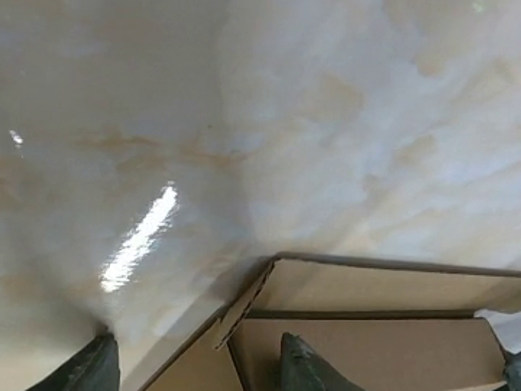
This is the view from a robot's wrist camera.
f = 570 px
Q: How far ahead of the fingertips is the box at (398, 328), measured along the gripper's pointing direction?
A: 2.4 cm.
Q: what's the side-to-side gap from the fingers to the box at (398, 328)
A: 6.6 cm right.
